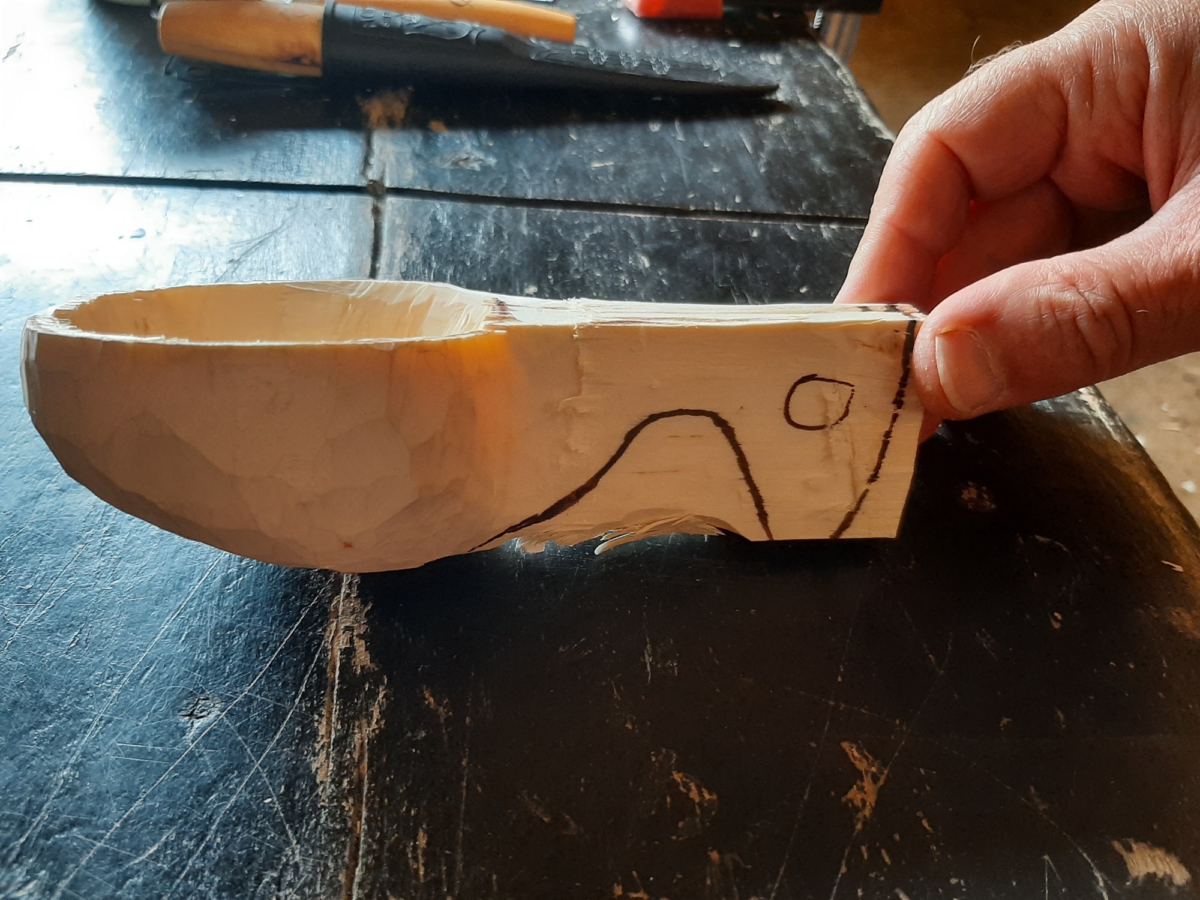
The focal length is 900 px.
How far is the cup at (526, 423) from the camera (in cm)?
19.3
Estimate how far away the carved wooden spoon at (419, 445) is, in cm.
19.3
